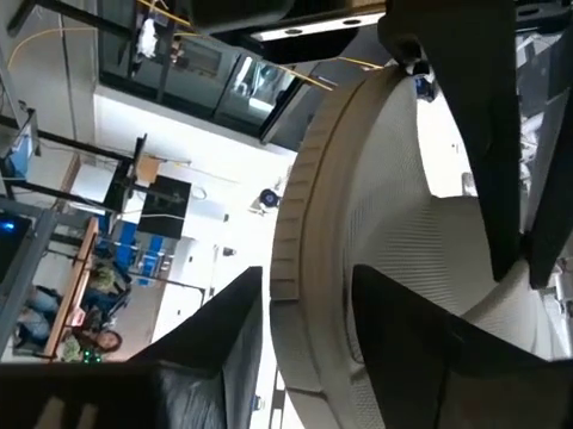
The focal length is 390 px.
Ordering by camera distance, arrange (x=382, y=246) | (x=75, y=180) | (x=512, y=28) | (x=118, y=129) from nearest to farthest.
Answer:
(x=512, y=28)
(x=382, y=246)
(x=75, y=180)
(x=118, y=129)

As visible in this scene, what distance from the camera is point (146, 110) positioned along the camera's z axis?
4897 millimetres

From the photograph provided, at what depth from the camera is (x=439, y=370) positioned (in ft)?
0.199

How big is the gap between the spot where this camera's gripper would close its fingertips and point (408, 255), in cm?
4.1

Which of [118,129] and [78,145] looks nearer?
[78,145]

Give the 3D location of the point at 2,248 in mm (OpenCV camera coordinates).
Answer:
(-1865, 224, 2467)

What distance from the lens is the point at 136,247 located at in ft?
12.000

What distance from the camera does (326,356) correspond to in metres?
0.100

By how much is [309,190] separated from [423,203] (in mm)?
49

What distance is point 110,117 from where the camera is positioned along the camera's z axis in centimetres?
501.5

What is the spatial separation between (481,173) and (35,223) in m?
3.206

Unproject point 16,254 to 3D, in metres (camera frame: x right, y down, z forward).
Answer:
(-1.793, 0.265, 2.491)

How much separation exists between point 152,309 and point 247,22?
4227 mm

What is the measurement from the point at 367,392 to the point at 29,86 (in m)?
3.919

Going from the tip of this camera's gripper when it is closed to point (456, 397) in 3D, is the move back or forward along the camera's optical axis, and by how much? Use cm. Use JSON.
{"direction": "back", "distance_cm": 5.3}

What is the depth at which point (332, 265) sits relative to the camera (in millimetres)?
100

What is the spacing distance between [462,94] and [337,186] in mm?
41

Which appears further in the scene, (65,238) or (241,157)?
(241,157)

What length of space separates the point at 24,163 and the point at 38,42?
1.005 meters

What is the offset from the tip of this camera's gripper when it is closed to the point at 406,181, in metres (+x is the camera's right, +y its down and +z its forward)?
(0.032, -0.030, 0.019)

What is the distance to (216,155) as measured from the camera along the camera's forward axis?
202.62 inches

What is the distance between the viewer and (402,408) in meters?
0.075

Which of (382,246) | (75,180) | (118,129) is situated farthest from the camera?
(118,129)

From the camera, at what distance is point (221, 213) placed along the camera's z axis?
4.905m

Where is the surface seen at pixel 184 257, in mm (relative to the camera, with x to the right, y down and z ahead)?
(-1195, 510, 4491)

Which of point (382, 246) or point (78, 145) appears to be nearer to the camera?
point (382, 246)

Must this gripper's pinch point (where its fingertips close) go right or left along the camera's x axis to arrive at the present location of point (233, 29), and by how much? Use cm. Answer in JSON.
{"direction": "left", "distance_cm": 2.5}
